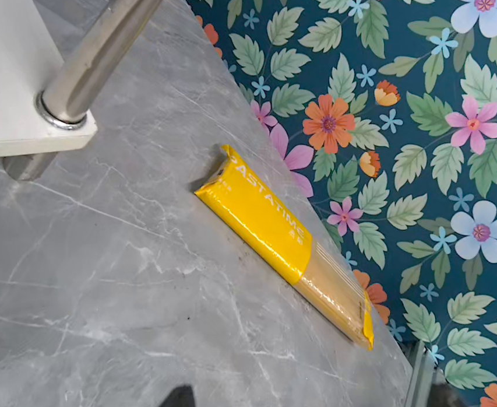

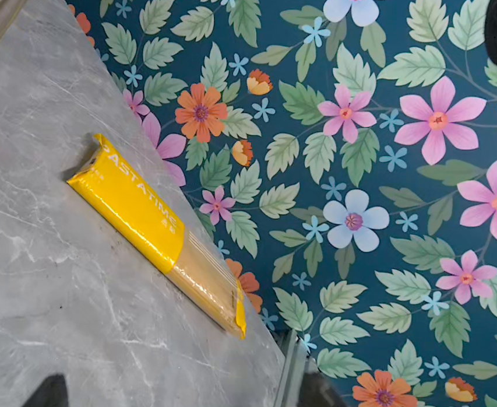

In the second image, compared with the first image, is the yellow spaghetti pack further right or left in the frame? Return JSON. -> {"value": "left"}
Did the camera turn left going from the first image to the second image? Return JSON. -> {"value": "no"}
